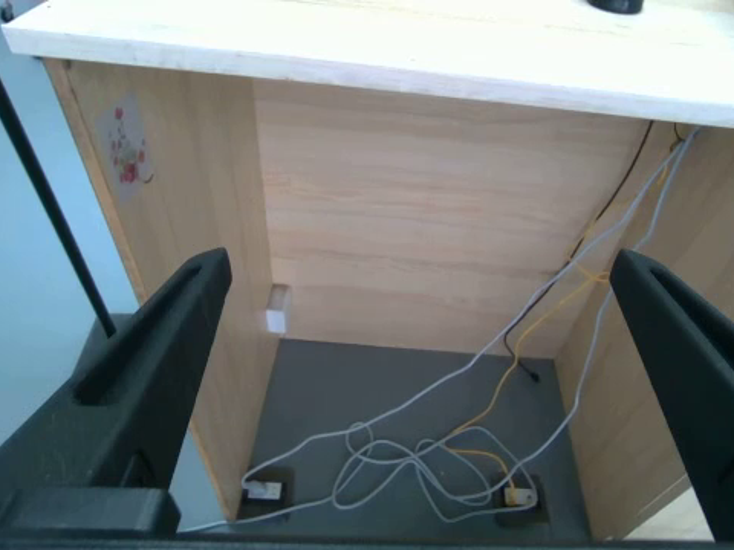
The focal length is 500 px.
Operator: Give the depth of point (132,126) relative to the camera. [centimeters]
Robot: 48.0
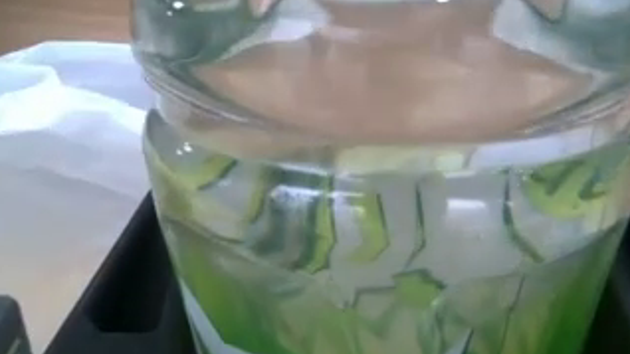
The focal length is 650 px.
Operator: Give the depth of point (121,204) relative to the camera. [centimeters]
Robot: 24.7
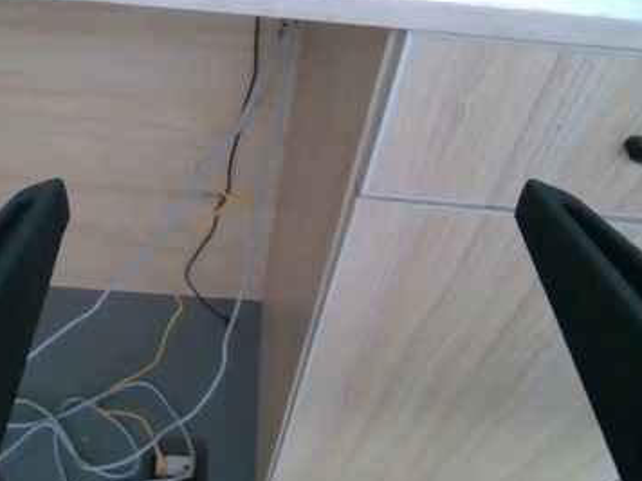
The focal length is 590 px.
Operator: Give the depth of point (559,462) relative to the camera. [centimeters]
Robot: 79.2
